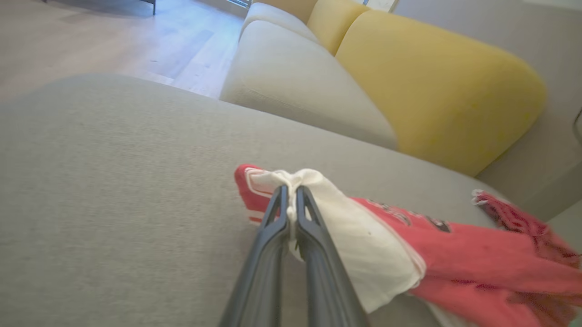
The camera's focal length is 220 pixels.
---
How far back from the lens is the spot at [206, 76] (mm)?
About 1309 mm

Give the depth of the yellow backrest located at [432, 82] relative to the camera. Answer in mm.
About 699 mm

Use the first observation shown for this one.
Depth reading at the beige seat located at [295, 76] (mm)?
About 663 mm

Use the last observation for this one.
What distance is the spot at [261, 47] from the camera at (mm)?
About 796 mm

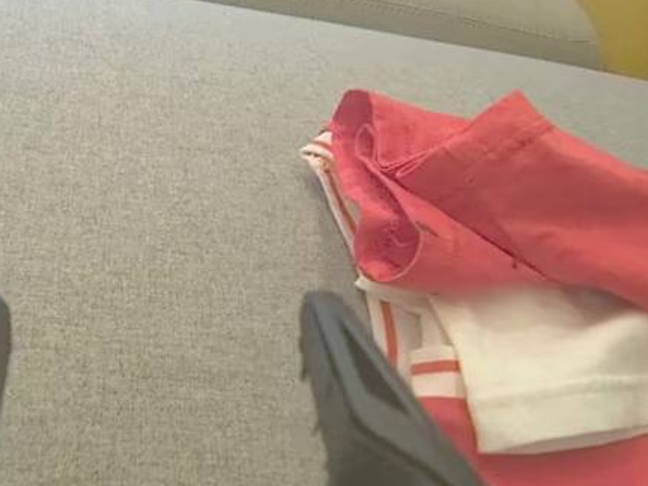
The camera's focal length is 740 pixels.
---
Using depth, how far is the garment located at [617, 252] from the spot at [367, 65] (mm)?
About 216 mm

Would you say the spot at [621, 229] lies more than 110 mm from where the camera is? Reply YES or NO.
YES

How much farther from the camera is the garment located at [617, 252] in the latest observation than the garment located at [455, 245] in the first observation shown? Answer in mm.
57 mm

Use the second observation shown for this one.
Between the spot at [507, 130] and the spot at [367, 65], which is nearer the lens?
The spot at [507, 130]

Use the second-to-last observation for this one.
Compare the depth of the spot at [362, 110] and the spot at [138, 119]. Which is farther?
The spot at [362, 110]

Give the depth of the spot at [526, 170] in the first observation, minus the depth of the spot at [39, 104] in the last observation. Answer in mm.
354 mm

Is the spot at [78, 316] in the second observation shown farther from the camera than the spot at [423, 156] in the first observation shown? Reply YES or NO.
NO

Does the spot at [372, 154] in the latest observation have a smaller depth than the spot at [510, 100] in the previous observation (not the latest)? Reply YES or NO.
YES

